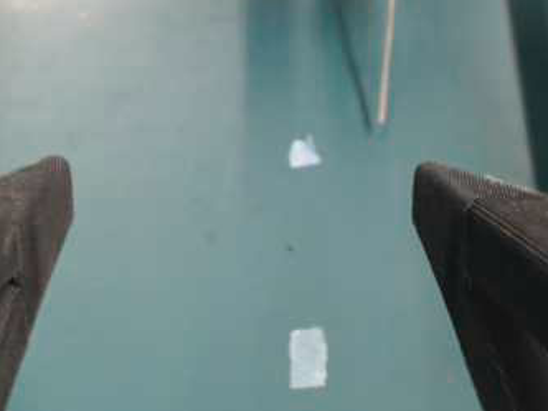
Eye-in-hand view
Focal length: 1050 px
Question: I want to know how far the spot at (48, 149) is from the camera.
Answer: 336 mm

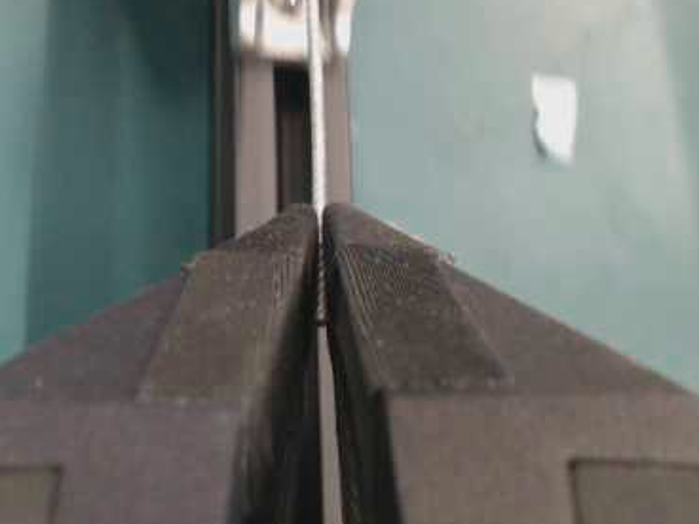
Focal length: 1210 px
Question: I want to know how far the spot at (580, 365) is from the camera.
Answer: 78 mm

